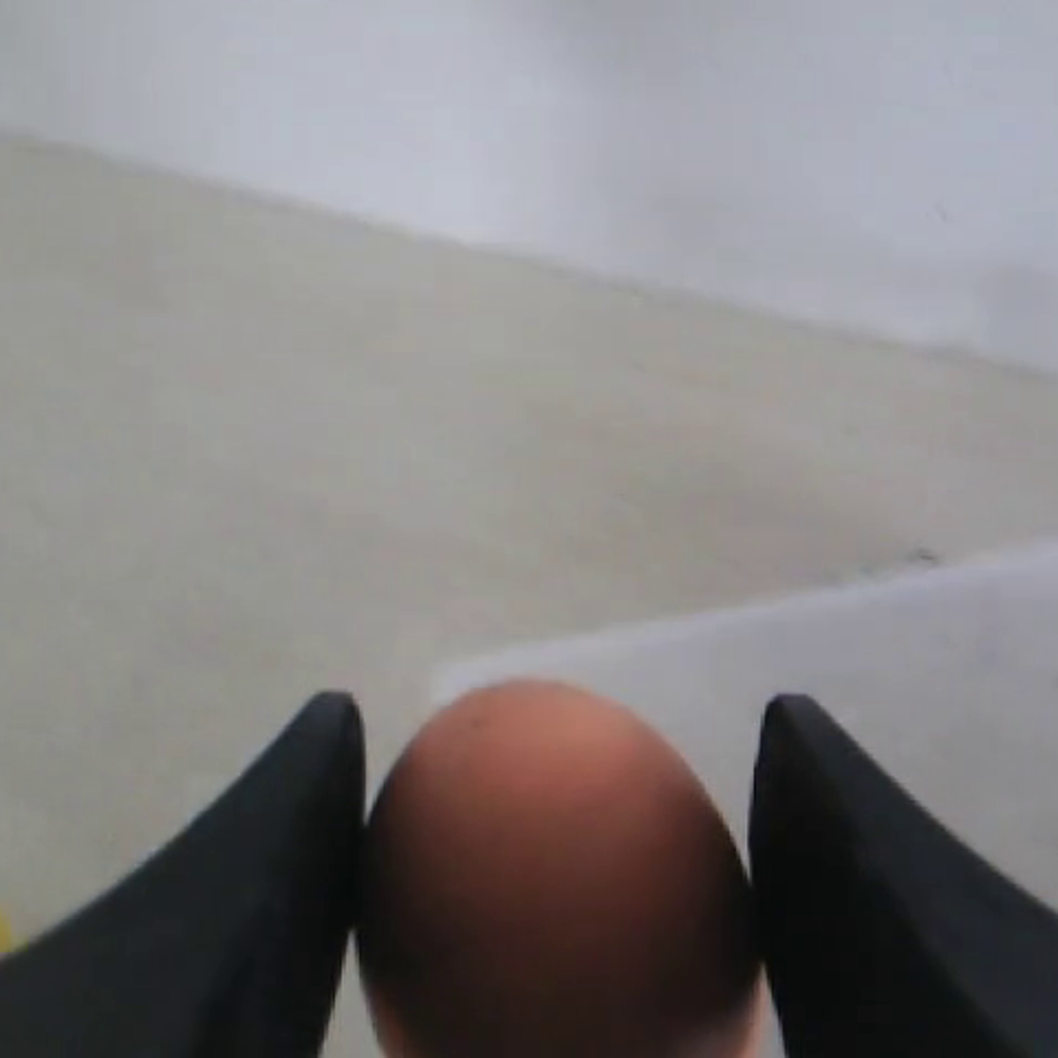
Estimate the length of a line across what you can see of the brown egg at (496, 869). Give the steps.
Physical span ~ 3.7 cm
Opposite edges: (364, 869), (741, 869)
Span in the image = 741 - 364 = 377 px
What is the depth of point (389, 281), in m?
0.621
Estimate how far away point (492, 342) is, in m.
0.565
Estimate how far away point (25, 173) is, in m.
0.763
